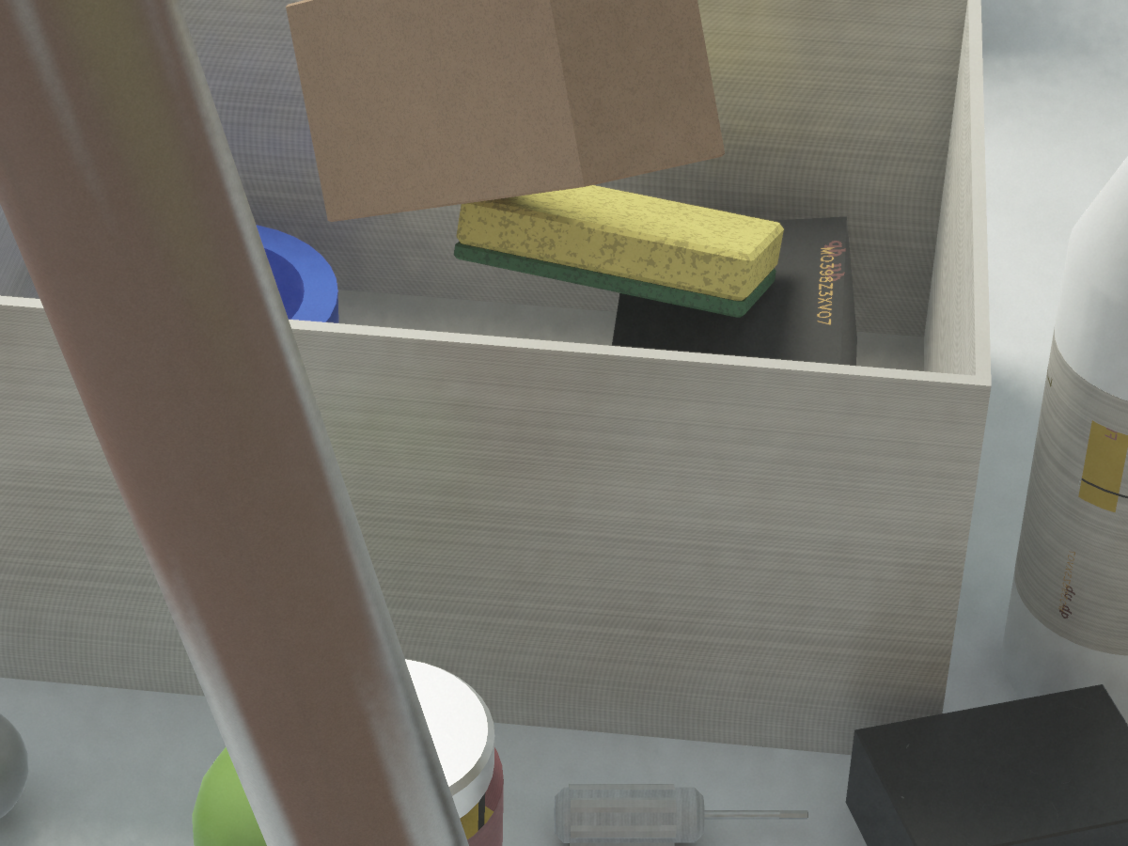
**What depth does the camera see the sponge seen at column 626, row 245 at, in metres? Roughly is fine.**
1.04 metres.

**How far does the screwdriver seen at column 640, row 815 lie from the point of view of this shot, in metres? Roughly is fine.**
0.96 metres.

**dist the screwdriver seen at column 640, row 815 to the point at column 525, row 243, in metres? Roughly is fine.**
0.23 metres.

